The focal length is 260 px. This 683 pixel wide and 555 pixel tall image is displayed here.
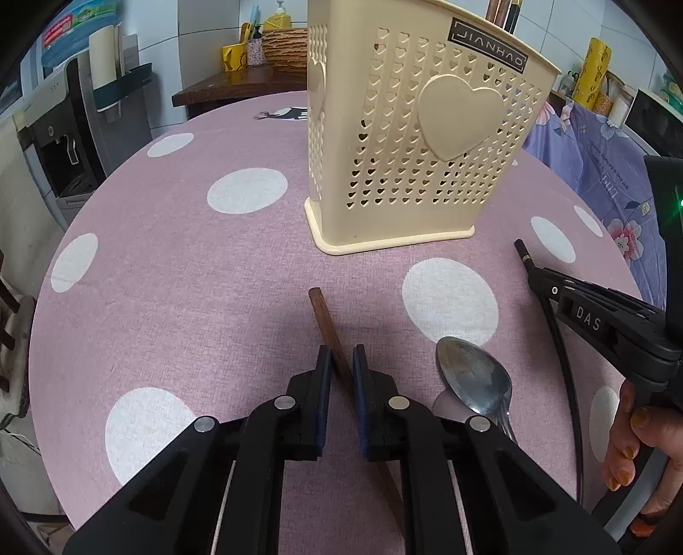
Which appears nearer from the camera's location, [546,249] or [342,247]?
[342,247]

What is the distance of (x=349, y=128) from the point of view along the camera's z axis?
0.321ft

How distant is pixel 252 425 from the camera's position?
0.064 metres

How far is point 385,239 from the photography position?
172mm

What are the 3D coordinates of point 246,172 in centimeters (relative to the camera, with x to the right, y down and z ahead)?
(-9.0, -10.6, 21.6)

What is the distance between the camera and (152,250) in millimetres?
157

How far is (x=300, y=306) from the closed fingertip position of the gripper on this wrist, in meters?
0.036

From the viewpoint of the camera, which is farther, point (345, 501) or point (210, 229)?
point (210, 229)

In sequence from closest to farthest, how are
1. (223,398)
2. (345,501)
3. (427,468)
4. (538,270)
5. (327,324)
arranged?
(427,468) → (345,501) → (223,398) → (327,324) → (538,270)

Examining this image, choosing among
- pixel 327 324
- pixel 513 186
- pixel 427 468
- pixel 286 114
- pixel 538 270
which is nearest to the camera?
pixel 427 468

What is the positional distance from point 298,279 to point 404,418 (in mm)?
106

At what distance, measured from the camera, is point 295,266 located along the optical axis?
16.0 centimetres

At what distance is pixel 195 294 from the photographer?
141mm

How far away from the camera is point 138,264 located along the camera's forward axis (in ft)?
0.486

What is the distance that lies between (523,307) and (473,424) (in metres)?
0.138

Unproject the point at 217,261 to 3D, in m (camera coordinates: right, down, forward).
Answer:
(-0.081, -0.016, 0.156)

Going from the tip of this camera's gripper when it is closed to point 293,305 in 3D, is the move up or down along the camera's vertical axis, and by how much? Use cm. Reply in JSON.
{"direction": "up", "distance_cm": 2.4}

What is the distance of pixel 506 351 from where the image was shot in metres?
0.139

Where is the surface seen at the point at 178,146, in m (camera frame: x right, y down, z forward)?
(-0.209, -0.179, 0.251)

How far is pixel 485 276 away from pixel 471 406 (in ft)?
0.330

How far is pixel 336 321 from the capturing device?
142 mm

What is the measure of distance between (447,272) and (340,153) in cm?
10.8

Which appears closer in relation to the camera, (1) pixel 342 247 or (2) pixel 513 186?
(1) pixel 342 247

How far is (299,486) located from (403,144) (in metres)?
0.167

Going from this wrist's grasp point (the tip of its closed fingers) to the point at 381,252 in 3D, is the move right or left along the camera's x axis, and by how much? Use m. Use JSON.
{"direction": "right", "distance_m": 0.027}

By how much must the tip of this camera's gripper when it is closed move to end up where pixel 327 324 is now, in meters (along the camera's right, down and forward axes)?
(-0.008, -0.015, 0.007)

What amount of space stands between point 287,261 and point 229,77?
74.0 cm
